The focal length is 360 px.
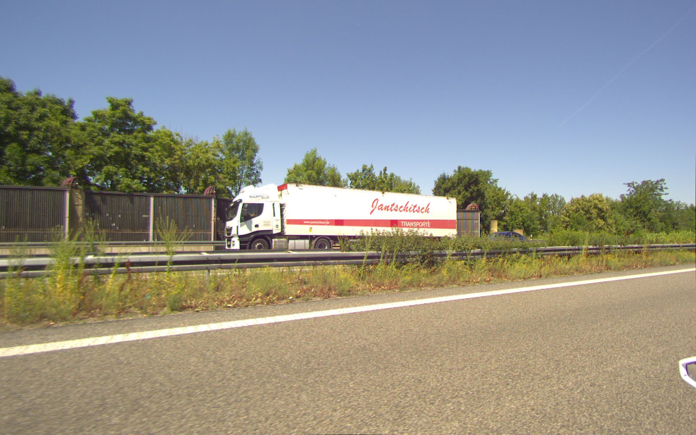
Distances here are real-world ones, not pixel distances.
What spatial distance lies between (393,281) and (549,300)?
335cm

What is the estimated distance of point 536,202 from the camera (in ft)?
179

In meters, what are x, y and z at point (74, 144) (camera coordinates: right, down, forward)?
(-21.13, -5.56, 27.27)

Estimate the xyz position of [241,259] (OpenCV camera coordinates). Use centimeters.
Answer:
(-232, 81, 758)

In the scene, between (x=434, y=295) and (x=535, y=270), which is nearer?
(x=434, y=295)

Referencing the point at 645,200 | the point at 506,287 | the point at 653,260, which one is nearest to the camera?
the point at 506,287

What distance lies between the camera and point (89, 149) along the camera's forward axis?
23768mm

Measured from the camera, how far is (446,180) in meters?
46.4

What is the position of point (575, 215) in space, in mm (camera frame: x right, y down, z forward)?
(37006, -708, 58668)

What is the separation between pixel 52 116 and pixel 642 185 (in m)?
91.1

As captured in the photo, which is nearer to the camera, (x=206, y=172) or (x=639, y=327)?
(x=639, y=327)

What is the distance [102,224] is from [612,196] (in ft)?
286

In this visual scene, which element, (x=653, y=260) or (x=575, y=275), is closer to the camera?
(x=575, y=275)

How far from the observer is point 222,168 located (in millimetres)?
28858

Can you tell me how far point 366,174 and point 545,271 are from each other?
28246 millimetres

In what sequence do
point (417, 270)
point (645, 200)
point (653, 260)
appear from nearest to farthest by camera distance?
point (417, 270) < point (653, 260) < point (645, 200)

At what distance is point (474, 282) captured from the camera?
8875 millimetres

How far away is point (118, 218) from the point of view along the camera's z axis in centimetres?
2381

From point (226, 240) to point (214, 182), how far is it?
4721 mm

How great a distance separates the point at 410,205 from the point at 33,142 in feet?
79.7

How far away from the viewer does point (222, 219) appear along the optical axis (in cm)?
2751

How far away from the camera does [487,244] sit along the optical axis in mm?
11365

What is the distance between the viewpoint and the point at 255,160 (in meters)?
32.6
